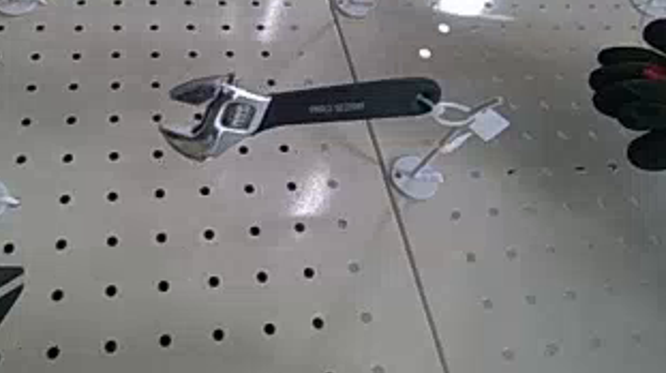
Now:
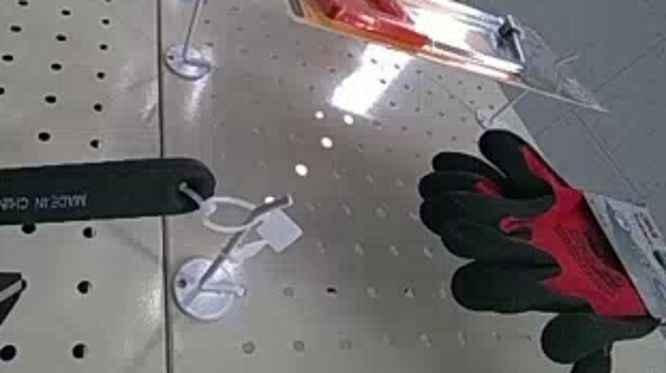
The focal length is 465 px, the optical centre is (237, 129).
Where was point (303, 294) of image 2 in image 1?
[488, 176]
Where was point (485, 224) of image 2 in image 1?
[658, 102]
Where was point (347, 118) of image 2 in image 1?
[500, 27]
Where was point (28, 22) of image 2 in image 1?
out of view
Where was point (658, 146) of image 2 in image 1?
out of view
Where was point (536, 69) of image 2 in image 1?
out of view
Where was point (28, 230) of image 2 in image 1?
[284, 149]
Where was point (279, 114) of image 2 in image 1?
[439, 34]
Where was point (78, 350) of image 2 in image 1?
[341, 223]
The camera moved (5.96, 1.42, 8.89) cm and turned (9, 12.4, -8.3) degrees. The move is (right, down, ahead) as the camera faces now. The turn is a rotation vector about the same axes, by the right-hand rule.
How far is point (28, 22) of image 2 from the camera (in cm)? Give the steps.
Same point in image 1: out of view, so can't triangulate
Depth by eye ~ 31.4 cm
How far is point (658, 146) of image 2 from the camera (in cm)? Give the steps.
Same point in image 1: out of view, so can't triangulate
Depth by eye ~ 114.2 cm
